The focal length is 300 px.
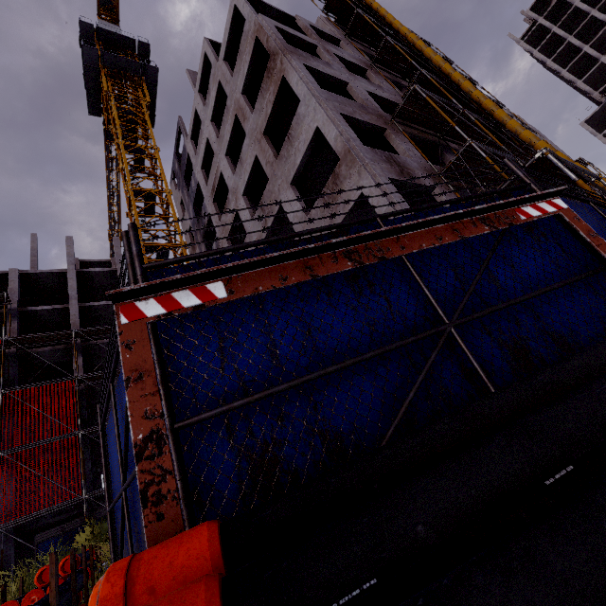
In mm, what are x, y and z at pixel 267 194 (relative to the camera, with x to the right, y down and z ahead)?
(-1902, -5809, 16234)

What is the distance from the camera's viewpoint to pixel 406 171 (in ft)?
38.3

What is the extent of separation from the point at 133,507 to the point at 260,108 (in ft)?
58.7

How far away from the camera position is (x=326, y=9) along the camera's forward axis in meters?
23.1

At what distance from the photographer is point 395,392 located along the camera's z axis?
2002 millimetres

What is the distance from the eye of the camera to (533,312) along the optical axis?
2.50 metres

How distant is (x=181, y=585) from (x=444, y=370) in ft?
6.09

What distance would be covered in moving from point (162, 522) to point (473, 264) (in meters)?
2.82

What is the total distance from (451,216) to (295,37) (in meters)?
19.8

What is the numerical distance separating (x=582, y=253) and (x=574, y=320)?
0.90 meters

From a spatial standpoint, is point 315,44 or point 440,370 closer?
point 440,370

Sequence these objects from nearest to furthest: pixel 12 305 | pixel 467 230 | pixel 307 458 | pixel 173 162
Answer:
pixel 307 458 < pixel 467 230 < pixel 12 305 < pixel 173 162

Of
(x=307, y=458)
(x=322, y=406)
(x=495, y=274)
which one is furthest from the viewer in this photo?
(x=495, y=274)

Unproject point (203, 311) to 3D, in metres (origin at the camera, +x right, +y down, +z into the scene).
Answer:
(-0.69, 0.06, 2.11)

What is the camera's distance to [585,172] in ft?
25.8

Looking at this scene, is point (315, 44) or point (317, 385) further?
point (315, 44)

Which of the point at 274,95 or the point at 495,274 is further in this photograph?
the point at 274,95

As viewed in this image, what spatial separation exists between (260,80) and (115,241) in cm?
2343

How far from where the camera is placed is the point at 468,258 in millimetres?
2668

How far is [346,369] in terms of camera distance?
2.04 m

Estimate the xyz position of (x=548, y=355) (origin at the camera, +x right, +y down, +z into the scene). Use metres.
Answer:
(1.84, 0.39, 2.27)

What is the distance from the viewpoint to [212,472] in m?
1.64

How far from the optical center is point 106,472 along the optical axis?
14.7 ft
